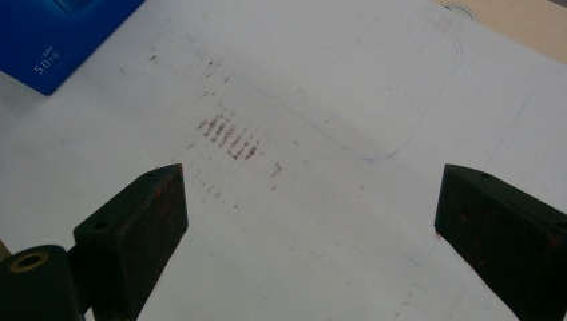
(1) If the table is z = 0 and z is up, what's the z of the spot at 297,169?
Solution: ~0.0 cm
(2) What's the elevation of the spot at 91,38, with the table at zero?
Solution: ~1.7 cm
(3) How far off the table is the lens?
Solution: ~27.0 cm
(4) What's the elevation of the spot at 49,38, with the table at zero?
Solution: ~4.7 cm
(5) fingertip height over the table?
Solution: ~16.1 cm
